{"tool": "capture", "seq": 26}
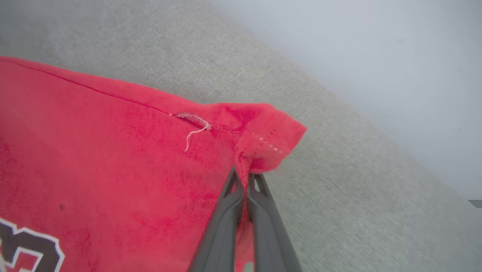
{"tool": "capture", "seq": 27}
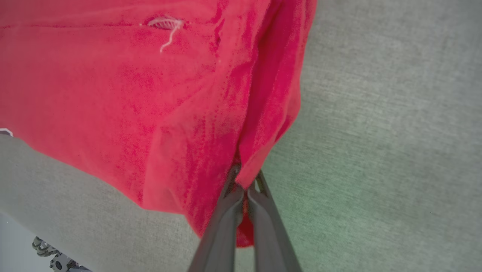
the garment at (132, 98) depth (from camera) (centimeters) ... 11.9
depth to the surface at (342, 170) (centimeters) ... 10.4
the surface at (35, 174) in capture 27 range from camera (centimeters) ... 16.4
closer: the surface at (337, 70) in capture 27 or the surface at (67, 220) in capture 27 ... surface at (337, 70) in capture 27
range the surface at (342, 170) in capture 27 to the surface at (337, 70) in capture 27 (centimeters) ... 5.6
